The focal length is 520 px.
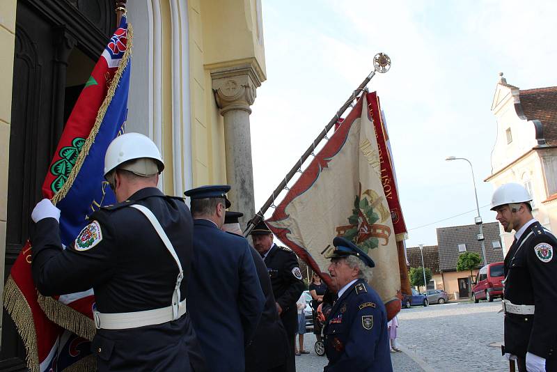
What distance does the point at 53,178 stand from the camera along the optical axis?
264 centimetres

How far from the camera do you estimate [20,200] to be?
11.1 feet

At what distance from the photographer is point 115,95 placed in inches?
121

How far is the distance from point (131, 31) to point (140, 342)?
2.11m

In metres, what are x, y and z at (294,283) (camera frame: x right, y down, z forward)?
(0.16, 0.97, 5.21)

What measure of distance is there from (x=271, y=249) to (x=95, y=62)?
2466 mm

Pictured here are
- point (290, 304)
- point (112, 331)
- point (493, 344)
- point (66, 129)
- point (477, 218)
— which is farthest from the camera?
point (477, 218)

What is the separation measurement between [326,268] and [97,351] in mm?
2568

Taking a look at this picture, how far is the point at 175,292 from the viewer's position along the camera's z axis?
2289 millimetres

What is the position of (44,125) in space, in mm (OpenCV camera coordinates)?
(-1657, -432, 3719)

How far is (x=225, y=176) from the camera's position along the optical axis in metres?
6.34

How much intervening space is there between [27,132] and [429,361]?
741 cm

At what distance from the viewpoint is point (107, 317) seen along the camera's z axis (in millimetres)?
2145

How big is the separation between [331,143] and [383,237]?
99cm

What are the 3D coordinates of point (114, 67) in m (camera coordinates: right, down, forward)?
(-0.98, -0.71, 3.14)

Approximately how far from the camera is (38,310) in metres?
2.38

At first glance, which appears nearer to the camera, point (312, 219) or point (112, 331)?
point (112, 331)

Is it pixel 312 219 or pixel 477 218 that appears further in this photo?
pixel 477 218

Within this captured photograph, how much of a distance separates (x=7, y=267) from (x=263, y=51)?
4.74 metres

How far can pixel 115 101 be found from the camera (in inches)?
120

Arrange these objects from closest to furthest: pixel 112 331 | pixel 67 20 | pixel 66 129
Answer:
pixel 112 331, pixel 66 129, pixel 67 20

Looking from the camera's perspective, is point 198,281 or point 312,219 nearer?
point 198,281

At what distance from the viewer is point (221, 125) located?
6.36 meters
